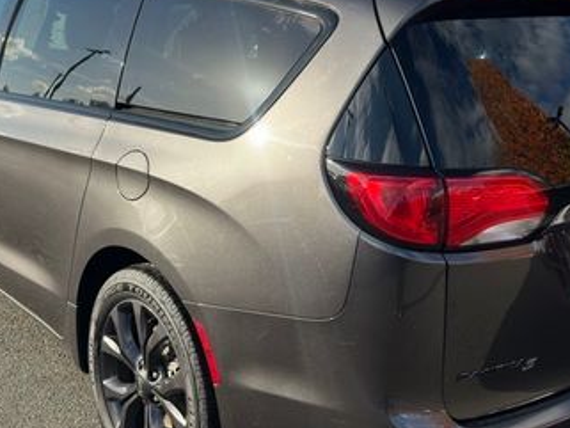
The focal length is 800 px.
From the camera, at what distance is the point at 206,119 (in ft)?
8.27

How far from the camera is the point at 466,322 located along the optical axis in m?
2.11

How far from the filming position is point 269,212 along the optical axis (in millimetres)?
2220

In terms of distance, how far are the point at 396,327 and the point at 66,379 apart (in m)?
2.05

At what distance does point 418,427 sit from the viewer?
2.14 meters

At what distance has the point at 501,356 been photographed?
7.18 feet

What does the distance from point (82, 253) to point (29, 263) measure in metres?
0.53

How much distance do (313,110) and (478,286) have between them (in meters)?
0.63

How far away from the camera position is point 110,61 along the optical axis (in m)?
2.99

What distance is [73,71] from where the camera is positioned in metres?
3.18

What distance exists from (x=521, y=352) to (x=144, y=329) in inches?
48.7

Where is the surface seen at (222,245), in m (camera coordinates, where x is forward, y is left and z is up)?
(2.34, 0.18, -0.09)

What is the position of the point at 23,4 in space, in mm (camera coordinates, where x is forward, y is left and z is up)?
(3652, 1213, 972)

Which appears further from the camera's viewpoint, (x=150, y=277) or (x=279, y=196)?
(x=150, y=277)

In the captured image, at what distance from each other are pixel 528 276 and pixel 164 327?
1.15 m

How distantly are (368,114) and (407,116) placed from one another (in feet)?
0.33

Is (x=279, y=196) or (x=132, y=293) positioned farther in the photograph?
(x=132, y=293)

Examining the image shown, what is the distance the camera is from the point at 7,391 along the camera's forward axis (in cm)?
352

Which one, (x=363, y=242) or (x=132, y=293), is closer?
(x=363, y=242)

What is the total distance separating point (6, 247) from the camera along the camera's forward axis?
3.55 m

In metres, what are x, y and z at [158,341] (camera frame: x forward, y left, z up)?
(2.70, 0.42, -0.42)
